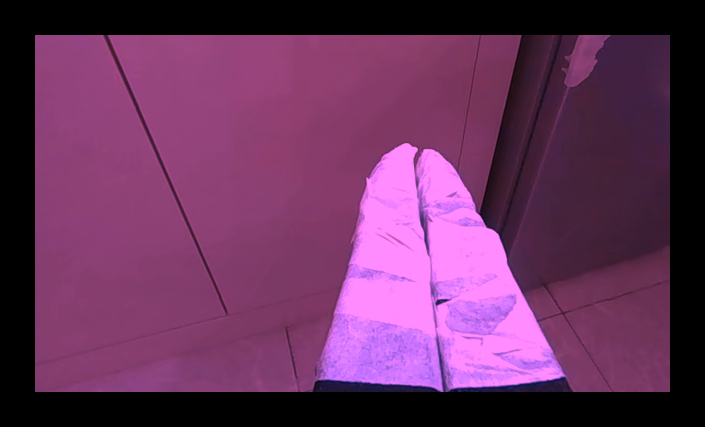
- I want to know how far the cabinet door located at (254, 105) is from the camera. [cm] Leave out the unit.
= 59.3
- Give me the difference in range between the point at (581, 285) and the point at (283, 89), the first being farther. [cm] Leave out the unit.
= 55.4
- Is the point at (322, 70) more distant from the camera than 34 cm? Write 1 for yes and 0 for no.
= 1
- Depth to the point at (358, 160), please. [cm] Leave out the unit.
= 69.8
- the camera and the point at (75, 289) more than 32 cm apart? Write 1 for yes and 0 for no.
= 1
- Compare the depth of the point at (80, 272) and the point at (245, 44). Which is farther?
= point at (80, 272)
